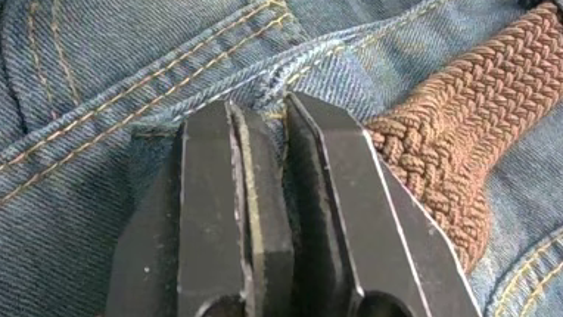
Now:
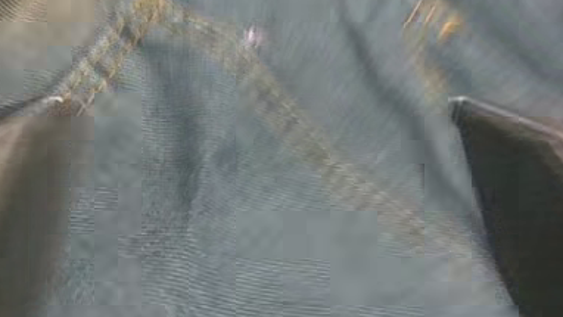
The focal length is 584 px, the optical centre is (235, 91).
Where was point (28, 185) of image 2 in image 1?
on the gripper
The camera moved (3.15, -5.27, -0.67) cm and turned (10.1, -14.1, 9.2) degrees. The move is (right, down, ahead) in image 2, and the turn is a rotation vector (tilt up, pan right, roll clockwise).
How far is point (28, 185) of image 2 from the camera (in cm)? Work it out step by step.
Same point in image 1: it moves with the camera, so can't triangulate
Depth by eye ≈ 7.7 cm
